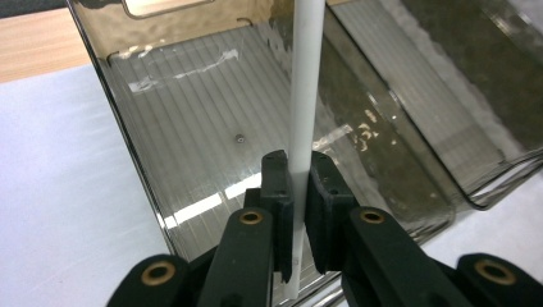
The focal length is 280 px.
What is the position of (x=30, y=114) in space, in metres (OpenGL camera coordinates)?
(-0.194, 0.032, -0.222)

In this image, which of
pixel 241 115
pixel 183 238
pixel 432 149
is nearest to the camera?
pixel 432 149

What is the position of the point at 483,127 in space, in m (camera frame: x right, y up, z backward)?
(0.227, 0.028, -0.295)

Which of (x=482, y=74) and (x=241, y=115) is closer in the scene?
(x=241, y=115)

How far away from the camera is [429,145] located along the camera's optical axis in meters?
0.181

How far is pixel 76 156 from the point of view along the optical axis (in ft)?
0.708

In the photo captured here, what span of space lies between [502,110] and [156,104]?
33.5 cm

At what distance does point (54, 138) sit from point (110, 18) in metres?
0.108

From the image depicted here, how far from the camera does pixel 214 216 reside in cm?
21.4

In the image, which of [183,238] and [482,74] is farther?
[482,74]

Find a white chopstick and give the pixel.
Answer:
(304, 96)

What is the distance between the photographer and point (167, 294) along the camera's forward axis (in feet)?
0.163

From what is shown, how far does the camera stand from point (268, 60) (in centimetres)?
28.0

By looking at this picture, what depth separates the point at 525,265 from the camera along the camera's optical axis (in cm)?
24.5

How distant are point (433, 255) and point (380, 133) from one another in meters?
0.122

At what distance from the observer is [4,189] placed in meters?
0.199

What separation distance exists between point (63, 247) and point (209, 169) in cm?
11.3

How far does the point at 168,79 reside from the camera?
255 millimetres
